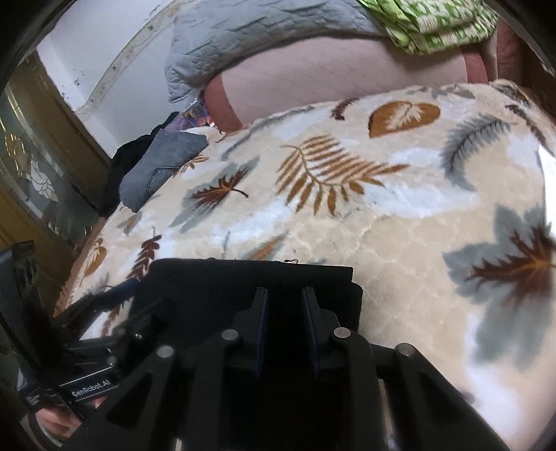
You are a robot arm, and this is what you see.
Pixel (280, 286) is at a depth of 13.9 cm.
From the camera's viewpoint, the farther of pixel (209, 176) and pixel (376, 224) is pixel (209, 176).
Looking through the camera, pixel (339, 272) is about 13.3 cm away.
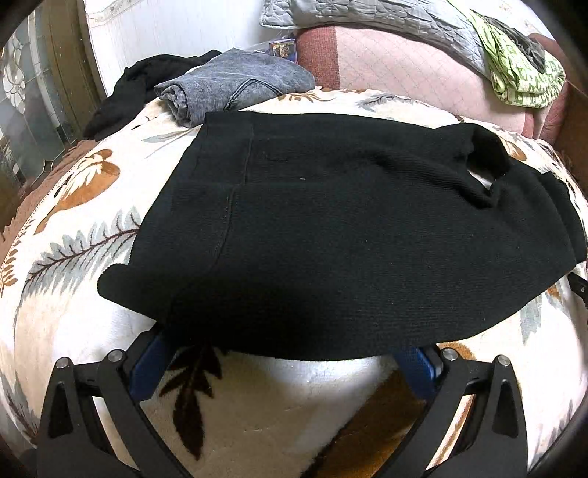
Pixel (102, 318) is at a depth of 9.9 cm.
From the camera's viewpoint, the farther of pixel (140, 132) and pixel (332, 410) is pixel (140, 132).
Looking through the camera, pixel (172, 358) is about 8.7 cm away.
